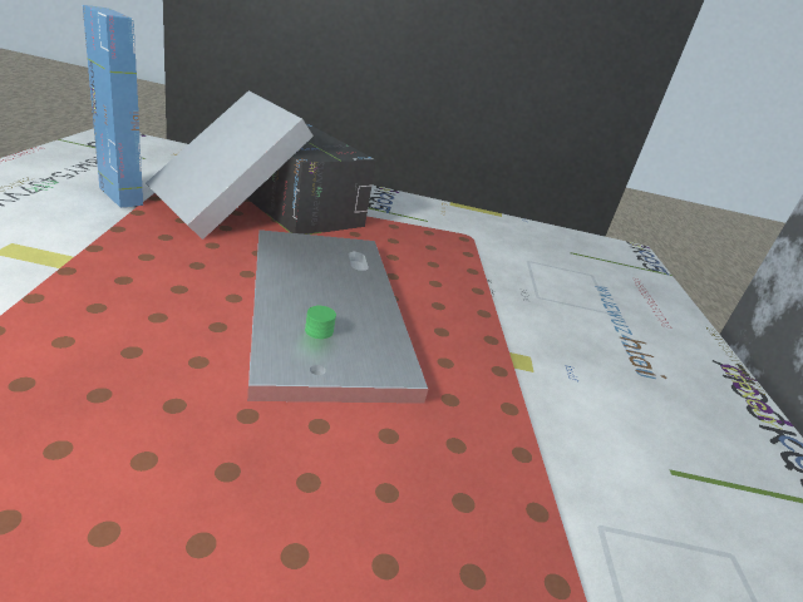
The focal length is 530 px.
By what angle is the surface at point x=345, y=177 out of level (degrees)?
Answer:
Approx. 90°
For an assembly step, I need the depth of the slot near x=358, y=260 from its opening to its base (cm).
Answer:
Approx. 0.9 cm
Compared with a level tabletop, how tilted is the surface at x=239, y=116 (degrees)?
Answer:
Approx. 41°
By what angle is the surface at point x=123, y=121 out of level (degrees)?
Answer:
Approx. 90°
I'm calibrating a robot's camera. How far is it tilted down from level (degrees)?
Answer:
Approx. 29°
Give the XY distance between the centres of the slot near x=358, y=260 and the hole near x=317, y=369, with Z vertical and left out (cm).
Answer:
Approx. 15.7 cm
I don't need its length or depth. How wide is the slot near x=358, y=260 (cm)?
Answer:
Approx. 1.5 cm
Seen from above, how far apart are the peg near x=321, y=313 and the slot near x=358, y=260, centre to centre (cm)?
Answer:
Approx. 11.6 cm
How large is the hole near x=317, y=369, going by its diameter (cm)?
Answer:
Approx. 1.0 cm
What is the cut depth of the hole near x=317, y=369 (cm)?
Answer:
Approx. 0.5 cm
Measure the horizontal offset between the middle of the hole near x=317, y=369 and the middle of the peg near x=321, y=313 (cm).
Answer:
Approx. 4.2 cm
